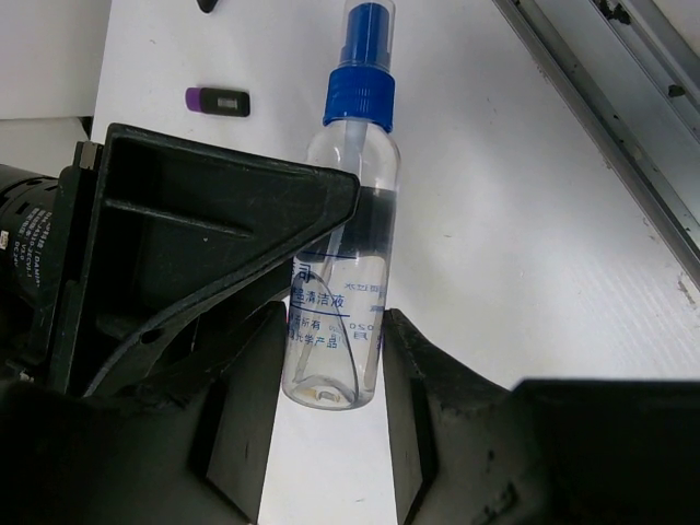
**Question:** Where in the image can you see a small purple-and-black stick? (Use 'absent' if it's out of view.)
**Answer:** (217, 101)

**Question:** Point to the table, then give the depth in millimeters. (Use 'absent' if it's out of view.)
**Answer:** (525, 273), 271 millimeters

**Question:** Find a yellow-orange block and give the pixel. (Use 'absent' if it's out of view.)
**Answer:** absent

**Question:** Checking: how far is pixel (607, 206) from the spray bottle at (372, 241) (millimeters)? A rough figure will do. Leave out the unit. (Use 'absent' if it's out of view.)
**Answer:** 165

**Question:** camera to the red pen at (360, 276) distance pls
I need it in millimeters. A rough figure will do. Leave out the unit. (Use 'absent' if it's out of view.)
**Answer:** absent

